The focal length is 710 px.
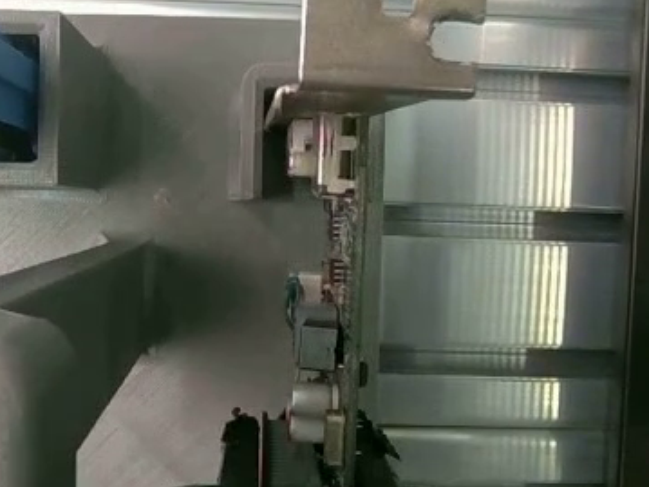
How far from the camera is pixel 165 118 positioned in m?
0.190

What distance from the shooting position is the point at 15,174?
15.0cm

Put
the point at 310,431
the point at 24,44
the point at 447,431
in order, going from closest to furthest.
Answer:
the point at 310,431 < the point at 24,44 < the point at 447,431

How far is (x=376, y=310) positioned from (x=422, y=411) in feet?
0.110

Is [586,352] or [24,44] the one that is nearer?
[24,44]

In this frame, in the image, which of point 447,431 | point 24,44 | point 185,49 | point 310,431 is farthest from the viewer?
point 447,431

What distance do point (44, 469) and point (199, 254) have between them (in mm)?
135

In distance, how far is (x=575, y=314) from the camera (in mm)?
212

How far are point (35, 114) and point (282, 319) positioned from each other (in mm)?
85

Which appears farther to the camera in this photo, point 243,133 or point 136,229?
point 136,229

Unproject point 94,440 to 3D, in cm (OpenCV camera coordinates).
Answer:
(-6.4, 5.5, 19.3)

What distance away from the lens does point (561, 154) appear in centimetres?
20.9

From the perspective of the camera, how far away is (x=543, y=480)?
0.704ft

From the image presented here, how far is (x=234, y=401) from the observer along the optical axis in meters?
0.197

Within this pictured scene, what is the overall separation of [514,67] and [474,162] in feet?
0.095

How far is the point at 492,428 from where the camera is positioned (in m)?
0.213

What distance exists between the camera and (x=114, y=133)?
18.9 centimetres

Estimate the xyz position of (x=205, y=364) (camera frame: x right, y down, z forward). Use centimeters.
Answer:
(-3.3, 3.3, 19.6)

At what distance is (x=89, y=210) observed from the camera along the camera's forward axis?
0.621ft

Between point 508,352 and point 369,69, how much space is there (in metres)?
0.149

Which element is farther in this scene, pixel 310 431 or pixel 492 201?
pixel 492 201

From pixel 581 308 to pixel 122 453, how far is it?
0.137 m

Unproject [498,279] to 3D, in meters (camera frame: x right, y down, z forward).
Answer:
(0.050, 0.010, 0.210)
